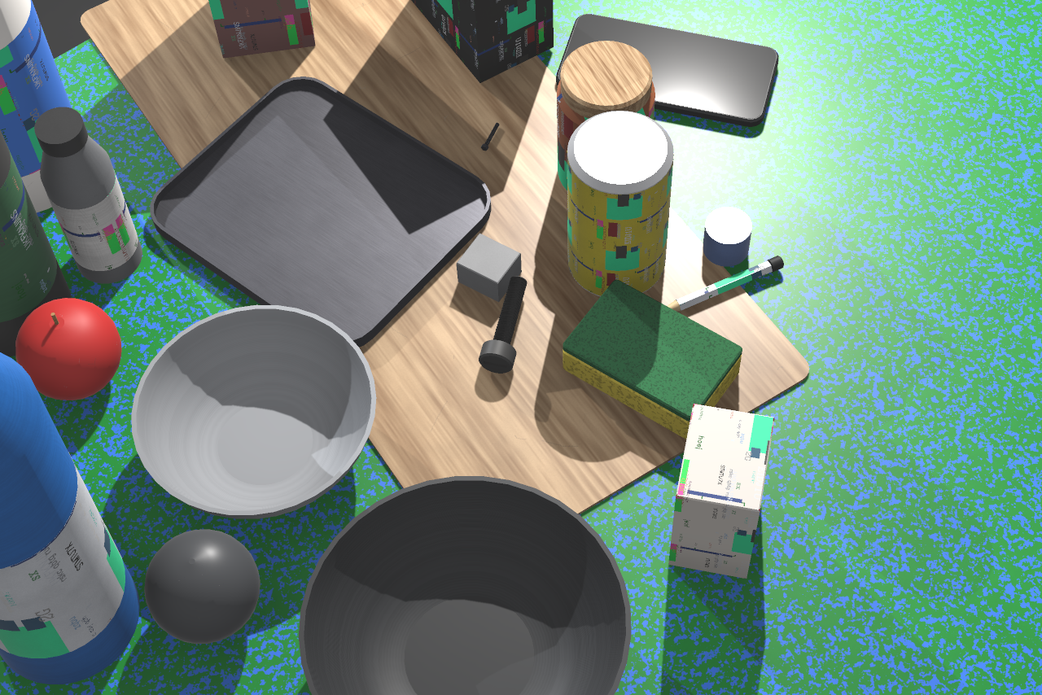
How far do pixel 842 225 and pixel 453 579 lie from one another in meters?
0.373

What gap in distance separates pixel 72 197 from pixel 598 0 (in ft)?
1.431

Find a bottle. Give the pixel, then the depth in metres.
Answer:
(86, 198), 1.092 metres

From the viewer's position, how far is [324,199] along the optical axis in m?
1.196

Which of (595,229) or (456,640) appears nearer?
(456,640)

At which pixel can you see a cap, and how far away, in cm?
(727, 236), 114.2 cm

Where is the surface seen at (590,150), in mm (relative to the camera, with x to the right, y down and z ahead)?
(43, -121, 1061)

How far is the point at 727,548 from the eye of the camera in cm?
100.9

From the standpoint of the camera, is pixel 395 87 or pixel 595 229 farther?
pixel 395 87

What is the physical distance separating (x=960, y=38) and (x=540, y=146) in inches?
12.83

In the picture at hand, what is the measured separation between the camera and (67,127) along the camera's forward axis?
1.063 meters

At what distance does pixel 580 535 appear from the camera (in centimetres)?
100.5

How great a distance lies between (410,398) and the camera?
111.0 centimetres

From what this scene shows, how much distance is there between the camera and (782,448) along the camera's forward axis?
1087mm

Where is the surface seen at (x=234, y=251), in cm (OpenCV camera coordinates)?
(-19.6, -6.6, 117.4)

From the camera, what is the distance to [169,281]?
3.834 feet

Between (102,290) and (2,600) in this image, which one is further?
(102,290)

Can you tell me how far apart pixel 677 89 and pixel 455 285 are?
0.743 feet

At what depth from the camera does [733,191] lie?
3.931ft
